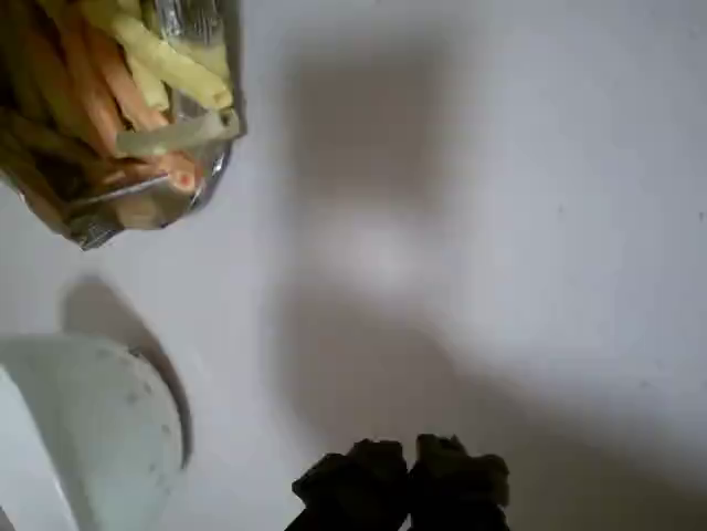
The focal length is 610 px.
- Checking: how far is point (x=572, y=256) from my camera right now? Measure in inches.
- Depth: 4.8 inches.
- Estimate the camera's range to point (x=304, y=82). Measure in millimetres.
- 150 millimetres, roughly.
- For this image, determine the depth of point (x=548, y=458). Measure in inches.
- Approximately 5.4 inches.
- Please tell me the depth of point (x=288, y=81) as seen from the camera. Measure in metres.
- Roughly 0.153 metres.
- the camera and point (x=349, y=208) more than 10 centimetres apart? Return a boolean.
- true
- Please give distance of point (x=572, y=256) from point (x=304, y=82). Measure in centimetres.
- About 8.1 centimetres, straight-line.
